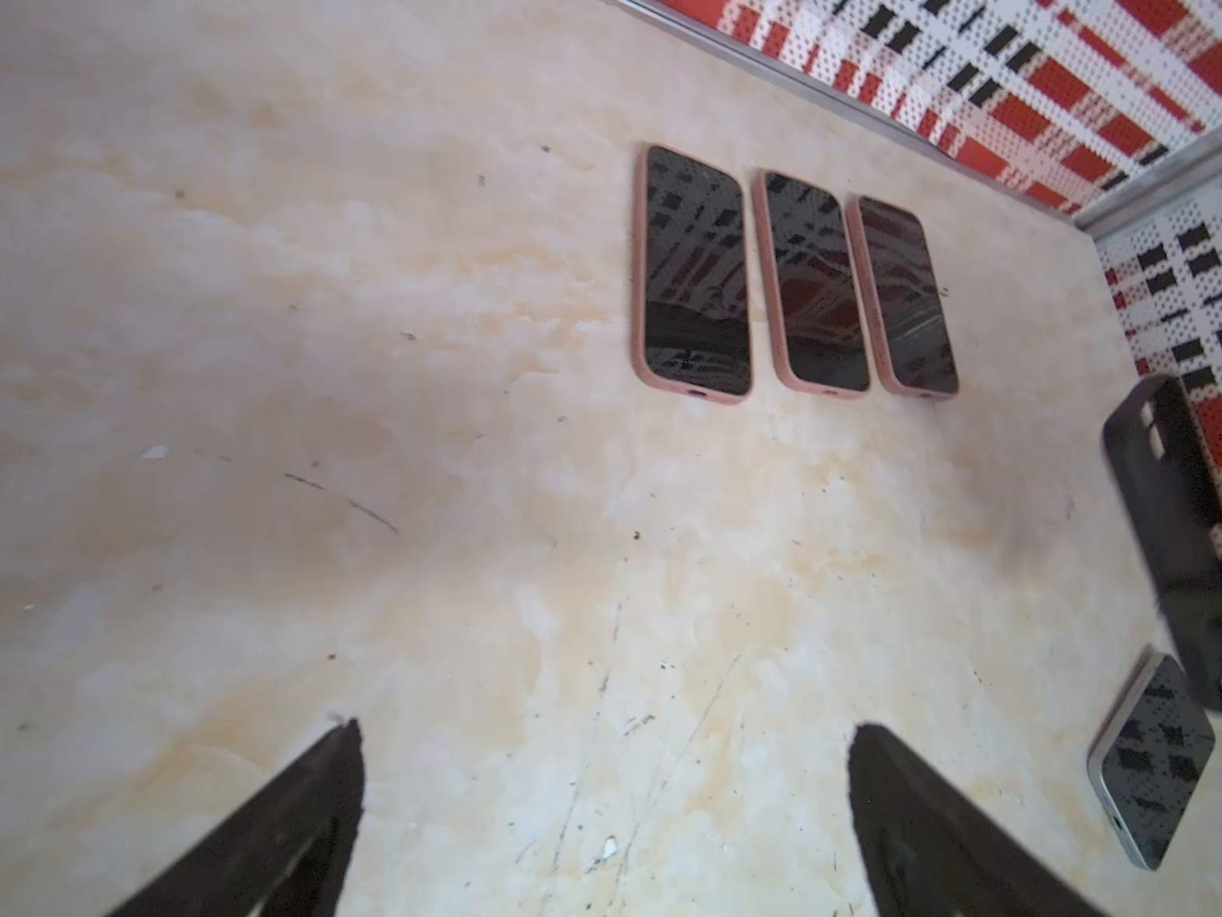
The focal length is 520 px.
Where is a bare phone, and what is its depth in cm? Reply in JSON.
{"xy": [914, 362], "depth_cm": 37.0}
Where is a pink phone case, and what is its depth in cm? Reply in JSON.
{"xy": [650, 379], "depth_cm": 27.9}
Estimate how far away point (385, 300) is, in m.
0.235
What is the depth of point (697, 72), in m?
0.376
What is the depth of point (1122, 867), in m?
0.333
